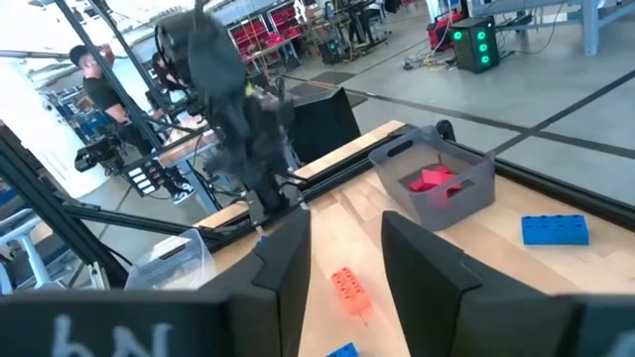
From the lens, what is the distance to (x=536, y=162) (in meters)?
1.79

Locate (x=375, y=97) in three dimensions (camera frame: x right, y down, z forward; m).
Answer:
(0.716, -0.950, 3.901)

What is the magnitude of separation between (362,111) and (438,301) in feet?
12.09

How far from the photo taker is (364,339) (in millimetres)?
382

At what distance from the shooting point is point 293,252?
0.250 ft

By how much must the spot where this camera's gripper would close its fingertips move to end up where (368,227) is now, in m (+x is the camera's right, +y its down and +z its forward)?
(0.080, 0.071, 0.449)

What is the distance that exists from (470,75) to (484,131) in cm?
130.3

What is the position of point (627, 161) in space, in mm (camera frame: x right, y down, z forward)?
(1505, -70, 1537)

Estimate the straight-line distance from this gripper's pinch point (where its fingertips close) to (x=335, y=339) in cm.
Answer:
34.3

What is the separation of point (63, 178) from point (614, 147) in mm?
5625

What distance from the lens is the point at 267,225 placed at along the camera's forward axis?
69.0 centimetres

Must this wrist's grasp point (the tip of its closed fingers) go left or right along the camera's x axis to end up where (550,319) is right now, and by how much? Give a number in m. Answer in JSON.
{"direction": "right", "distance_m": 0.019}

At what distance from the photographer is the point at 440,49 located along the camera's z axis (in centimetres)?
433.5

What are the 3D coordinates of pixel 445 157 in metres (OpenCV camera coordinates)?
(0.249, -0.036, 0.616)

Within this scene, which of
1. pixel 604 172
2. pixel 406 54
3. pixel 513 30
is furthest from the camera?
pixel 406 54

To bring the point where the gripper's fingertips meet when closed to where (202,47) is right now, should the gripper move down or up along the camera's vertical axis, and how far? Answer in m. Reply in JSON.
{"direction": "up", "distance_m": 0.177}

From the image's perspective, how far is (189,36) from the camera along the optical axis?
414mm

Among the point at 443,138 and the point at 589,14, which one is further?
the point at 589,14

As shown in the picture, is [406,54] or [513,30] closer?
[513,30]

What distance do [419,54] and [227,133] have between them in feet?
15.59

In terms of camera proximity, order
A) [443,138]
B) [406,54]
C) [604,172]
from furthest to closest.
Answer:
[406,54] > [604,172] > [443,138]

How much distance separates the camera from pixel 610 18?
2642mm

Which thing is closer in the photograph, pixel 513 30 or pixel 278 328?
pixel 278 328

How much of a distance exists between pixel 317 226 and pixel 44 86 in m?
5.03

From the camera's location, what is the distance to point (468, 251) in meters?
0.43

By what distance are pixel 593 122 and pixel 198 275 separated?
232.4cm

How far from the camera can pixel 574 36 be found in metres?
3.08
